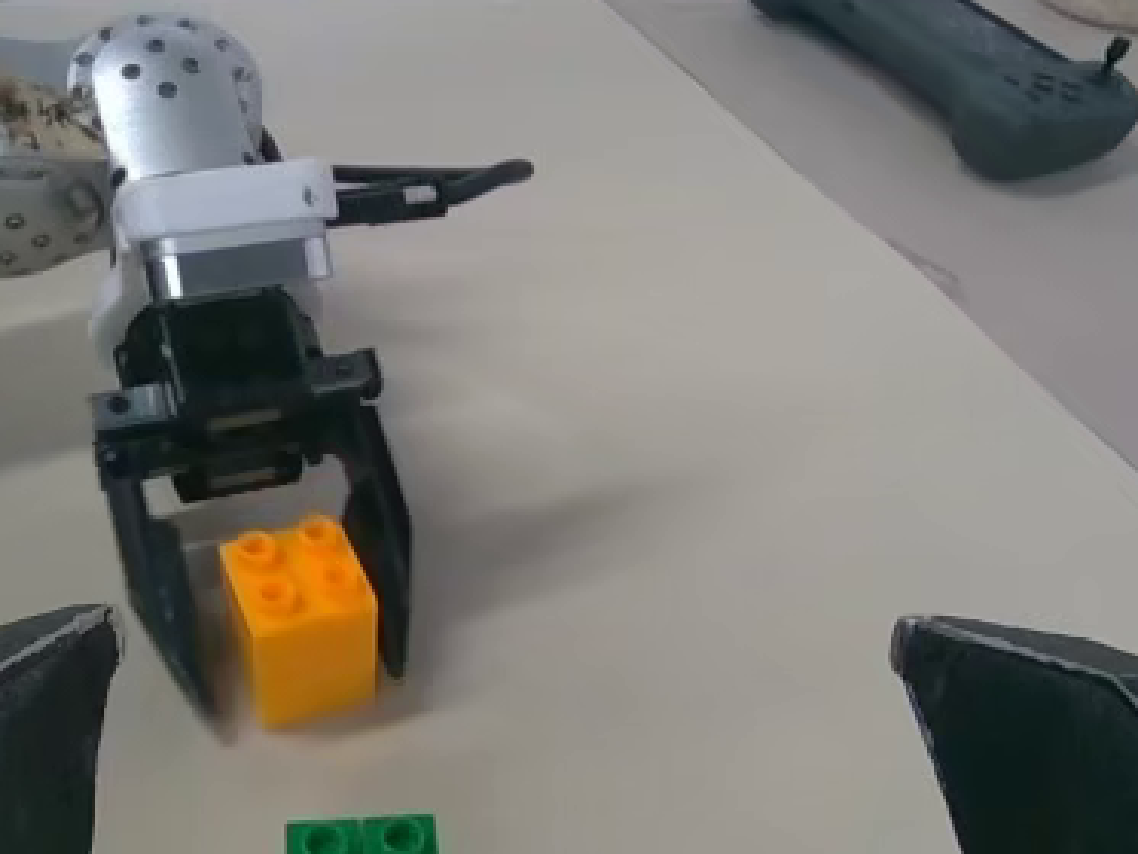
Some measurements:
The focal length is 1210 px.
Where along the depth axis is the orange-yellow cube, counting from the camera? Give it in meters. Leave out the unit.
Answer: 0.286
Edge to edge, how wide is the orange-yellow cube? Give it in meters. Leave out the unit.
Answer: 0.035
